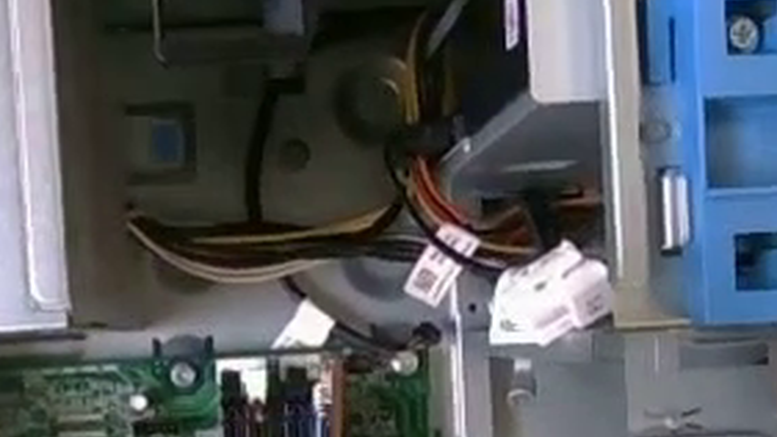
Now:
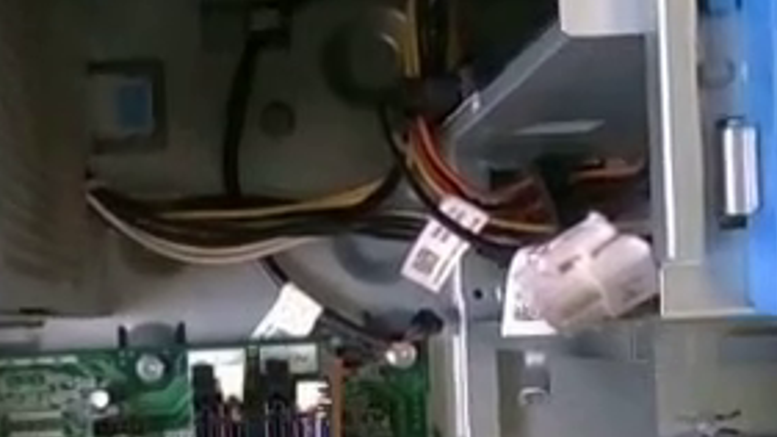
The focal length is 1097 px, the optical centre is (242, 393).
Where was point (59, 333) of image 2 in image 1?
[100, 344]
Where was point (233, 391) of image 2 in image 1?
[257, 394]
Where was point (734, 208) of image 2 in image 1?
[671, 240]
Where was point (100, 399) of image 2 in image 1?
[139, 403]
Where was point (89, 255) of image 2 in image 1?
[131, 276]
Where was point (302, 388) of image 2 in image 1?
[315, 393]
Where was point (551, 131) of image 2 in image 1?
[532, 168]
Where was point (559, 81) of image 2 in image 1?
[535, 133]
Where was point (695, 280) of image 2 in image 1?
[640, 298]
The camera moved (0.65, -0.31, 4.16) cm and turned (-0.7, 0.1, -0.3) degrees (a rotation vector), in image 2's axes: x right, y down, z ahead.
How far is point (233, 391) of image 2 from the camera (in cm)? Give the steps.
Same point in image 1: (257, 394)
Lens distortion: small
Without the rotation = (257, 394) rotated by (0.7, -0.1, 0.3) degrees = (255, 381)
Parallax in x = 255 − 233 = 22 px
Pixels from centre = 255 − 242 = 13 px
Depth = (focal length × move right − pixels from centre × move ahead) / parallax = (1097 × 0.65 − 13 × 4.16) / 22 = (713.05 − 54.08) / 22 = 658.97 / 22 = 30.0 cm
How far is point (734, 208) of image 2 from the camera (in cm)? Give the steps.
Same point in image 1: (671, 240)
Lens distortion: small
Without the rotation = (671, 240) rotated by (0.7, -0.1, 0.3) degrees = (670, 229)
Parallax in x = 670 − 734 = -64 px
Pixels from centre = 670 − 242 = 428 px
Depth = (focal length × move right − pixels from centre × move ahead) / parallax = (1097 × 0.65 − 428 × 4.16) / (-64) = (713.05 − 1780.48) / (-64) = -1067.43 / (-64) = 16.7 cm
